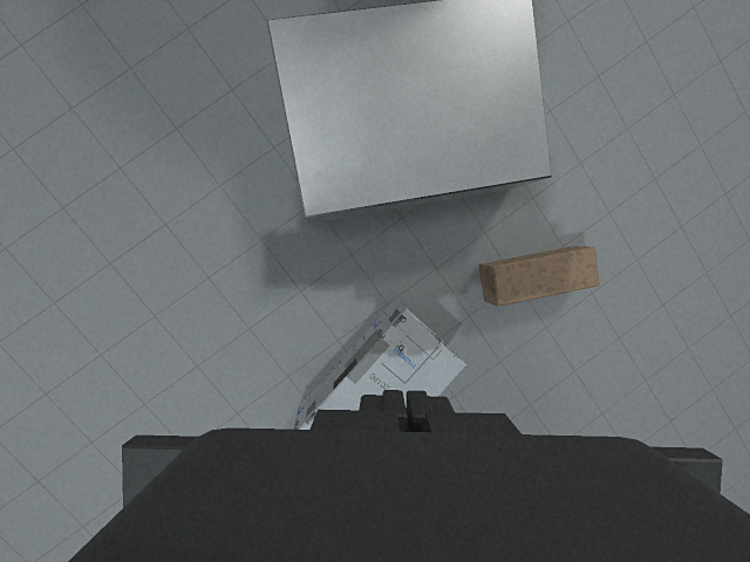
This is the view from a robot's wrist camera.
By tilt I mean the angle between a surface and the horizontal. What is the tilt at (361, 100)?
0°
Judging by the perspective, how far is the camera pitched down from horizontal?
81°
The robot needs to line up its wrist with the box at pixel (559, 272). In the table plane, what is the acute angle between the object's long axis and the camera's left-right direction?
10°
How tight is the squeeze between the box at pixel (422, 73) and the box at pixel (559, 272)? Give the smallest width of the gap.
37 mm
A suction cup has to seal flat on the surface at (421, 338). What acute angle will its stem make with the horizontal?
90°
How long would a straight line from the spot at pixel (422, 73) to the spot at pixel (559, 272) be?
116 mm
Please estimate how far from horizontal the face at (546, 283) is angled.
0°
